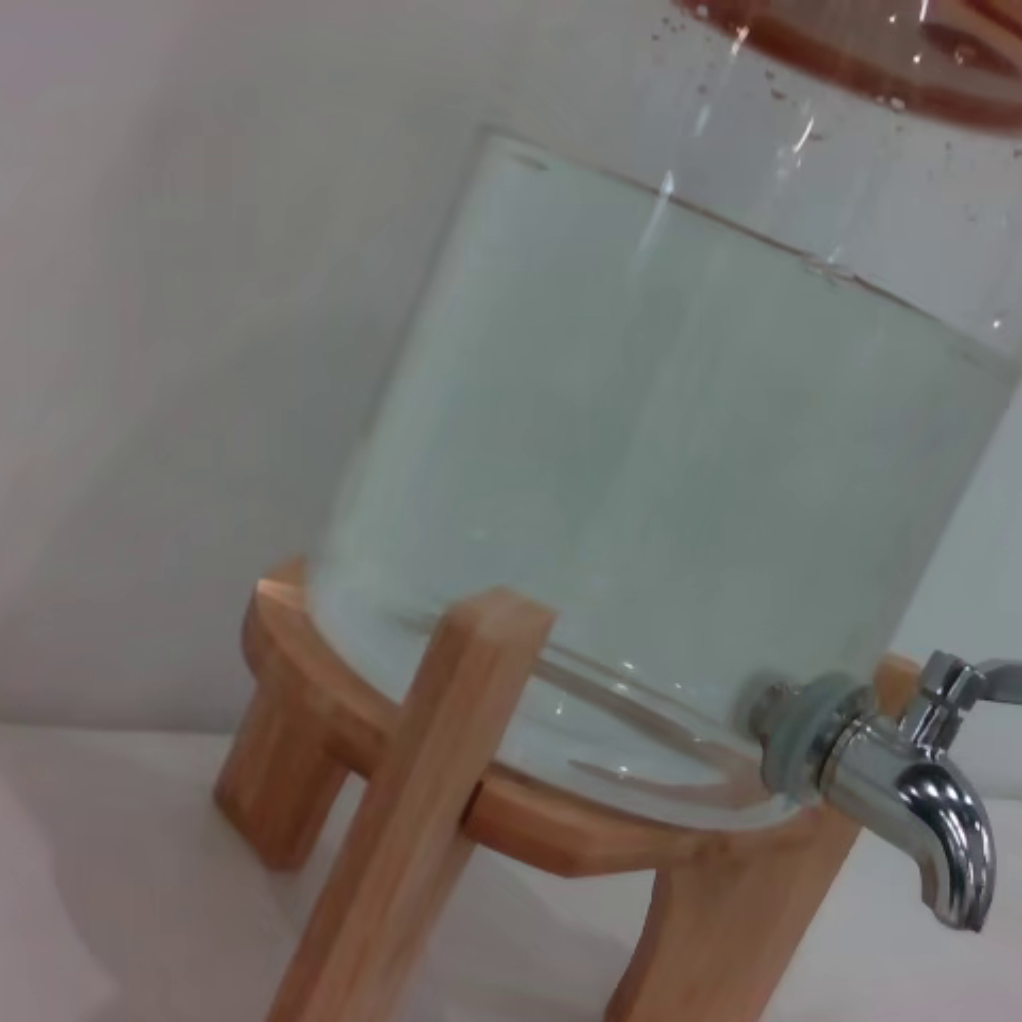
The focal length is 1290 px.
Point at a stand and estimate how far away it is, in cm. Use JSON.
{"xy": [739, 895], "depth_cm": 36.7}
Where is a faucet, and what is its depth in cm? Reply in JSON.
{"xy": [835, 750], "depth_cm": 29.0}
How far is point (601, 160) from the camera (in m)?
0.27
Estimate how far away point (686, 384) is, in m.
0.28
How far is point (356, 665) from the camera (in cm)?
29.4
